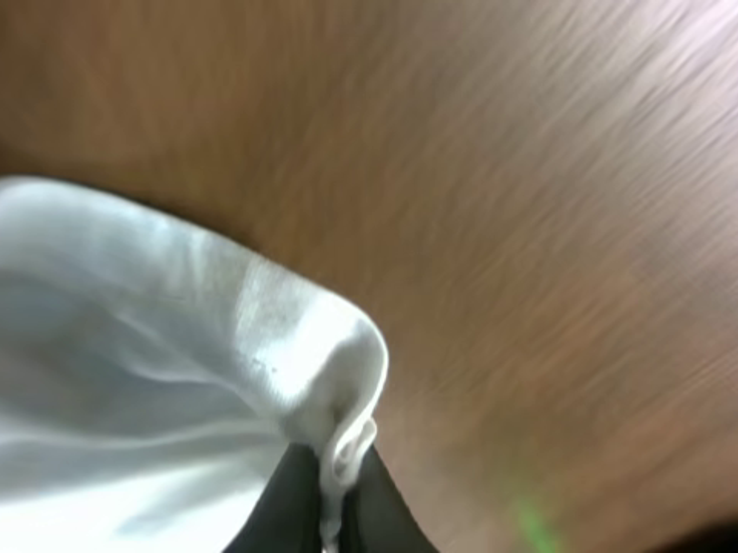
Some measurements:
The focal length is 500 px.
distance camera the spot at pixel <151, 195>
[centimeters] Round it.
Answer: 8 cm
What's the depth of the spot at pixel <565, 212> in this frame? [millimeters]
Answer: 93 mm
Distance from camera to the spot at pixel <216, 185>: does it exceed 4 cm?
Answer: Yep
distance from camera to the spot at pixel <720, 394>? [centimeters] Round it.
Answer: 13 cm
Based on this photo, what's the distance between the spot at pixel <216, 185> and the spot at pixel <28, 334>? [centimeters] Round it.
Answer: 5 cm
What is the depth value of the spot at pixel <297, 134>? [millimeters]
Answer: 77 mm
